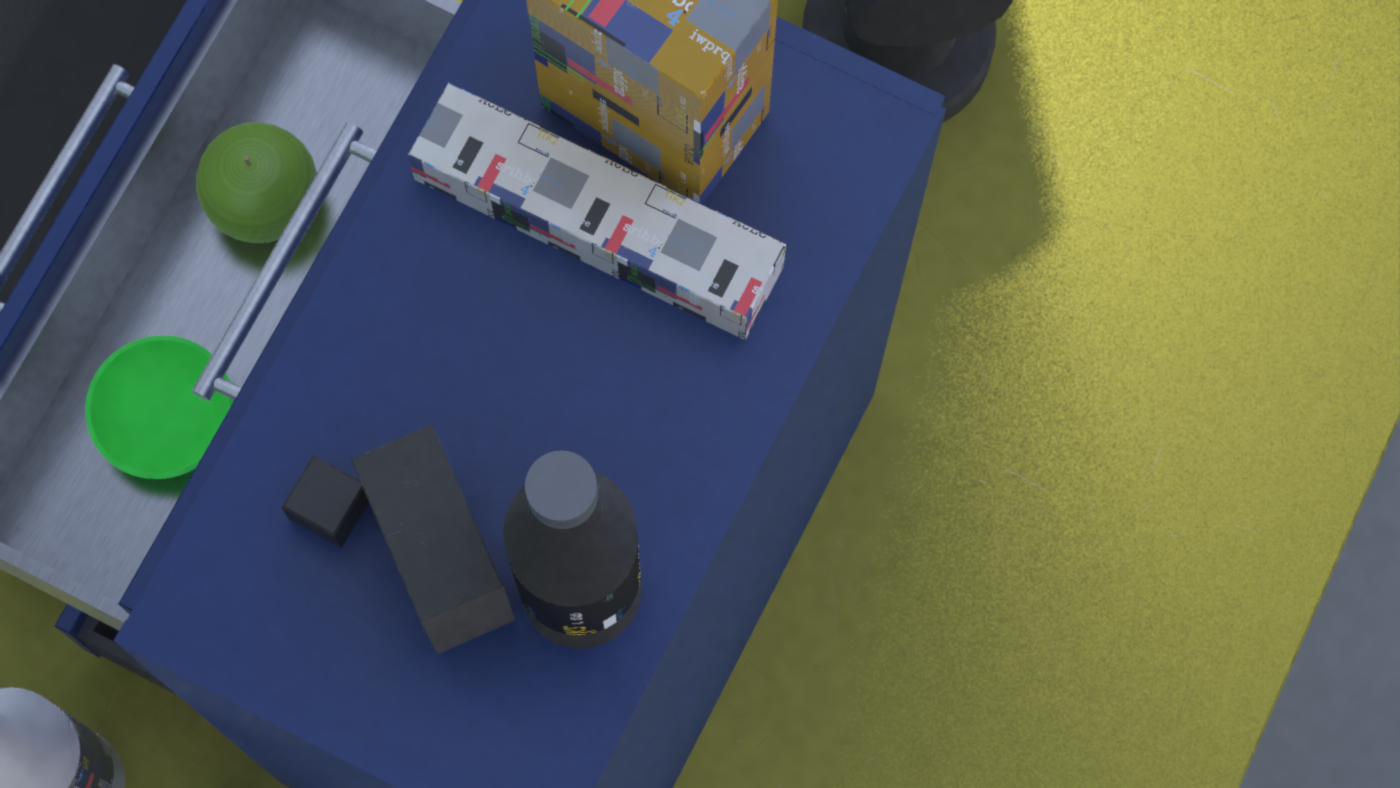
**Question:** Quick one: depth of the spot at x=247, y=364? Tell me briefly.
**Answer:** Roughly 1.7 m.

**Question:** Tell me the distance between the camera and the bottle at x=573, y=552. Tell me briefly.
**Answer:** Its depth is about 1.2 m.

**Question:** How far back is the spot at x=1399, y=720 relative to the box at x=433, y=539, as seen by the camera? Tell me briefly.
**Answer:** The spot at x=1399, y=720 is 1.4 m farther back.

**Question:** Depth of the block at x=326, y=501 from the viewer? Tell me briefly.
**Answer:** 1.4 m, roughly.

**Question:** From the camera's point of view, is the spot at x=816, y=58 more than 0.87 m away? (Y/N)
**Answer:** Y.

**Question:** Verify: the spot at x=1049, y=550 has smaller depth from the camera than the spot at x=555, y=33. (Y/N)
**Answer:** N.

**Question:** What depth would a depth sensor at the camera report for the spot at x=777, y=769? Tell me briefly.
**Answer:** Its depth is about 2.0 m.

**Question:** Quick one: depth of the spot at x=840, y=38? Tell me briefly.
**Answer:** 2.1 m or so.

